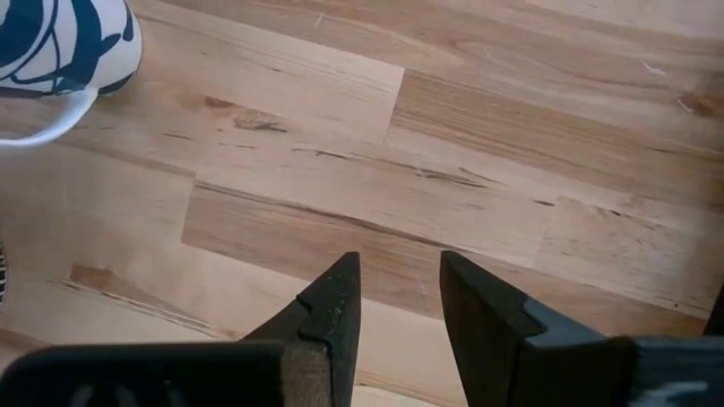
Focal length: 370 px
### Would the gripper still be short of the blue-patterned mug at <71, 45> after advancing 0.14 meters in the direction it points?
no

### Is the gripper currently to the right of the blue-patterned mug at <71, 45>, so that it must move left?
yes

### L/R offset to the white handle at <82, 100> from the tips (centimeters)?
15.5 left

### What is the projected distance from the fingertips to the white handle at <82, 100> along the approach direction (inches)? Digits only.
3.7

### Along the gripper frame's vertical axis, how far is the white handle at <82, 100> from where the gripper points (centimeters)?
4.1 up

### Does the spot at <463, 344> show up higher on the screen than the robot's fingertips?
no

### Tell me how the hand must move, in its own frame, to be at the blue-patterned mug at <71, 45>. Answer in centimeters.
14.1 left, then 6.5 up, then 7.8 forward

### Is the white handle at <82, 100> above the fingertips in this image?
yes

